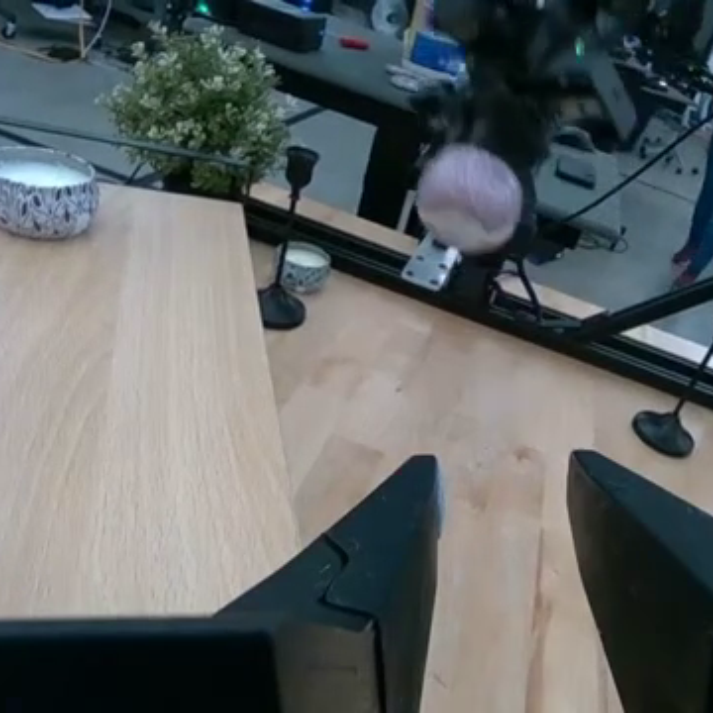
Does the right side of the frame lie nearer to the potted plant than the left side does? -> no
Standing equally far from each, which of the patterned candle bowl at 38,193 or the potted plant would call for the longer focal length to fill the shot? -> the patterned candle bowl
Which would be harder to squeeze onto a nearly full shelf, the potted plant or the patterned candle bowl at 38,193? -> the potted plant
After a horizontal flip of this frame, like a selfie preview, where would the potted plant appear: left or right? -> right
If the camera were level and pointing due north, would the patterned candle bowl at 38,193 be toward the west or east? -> west
